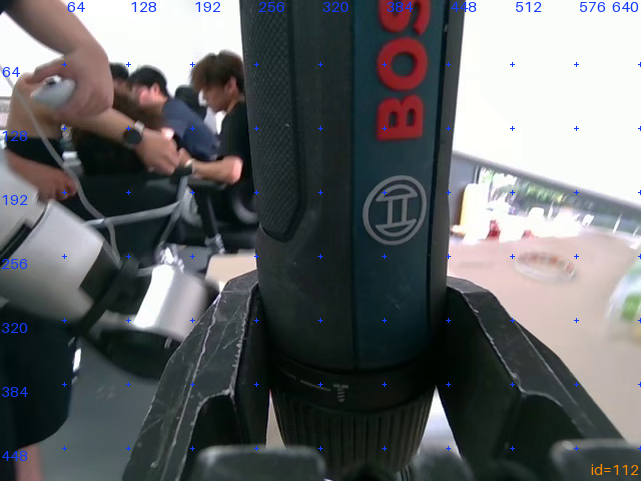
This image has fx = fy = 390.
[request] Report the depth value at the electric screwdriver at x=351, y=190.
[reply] Close to 5.9 cm.
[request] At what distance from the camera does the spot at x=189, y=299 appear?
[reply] 27.8 cm, roughly.
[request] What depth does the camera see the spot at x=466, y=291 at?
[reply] 7.5 cm.
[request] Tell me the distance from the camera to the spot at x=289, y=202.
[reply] The spot at x=289, y=202 sits about 6.3 cm away.
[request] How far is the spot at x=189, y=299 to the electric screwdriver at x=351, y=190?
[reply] ~24.4 cm
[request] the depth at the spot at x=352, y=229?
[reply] Roughly 6.1 cm from the viewpoint.
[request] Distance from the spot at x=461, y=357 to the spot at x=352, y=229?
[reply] Best guess: 3.3 cm.
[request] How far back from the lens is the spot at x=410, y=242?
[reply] The camera is 6.4 cm from the spot at x=410, y=242.
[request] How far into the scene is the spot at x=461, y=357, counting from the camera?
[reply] The camera is 7.3 cm from the spot at x=461, y=357.
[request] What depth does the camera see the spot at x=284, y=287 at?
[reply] Its depth is about 6.9 cm.
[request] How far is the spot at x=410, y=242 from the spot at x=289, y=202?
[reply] It's about 2.0 cm.
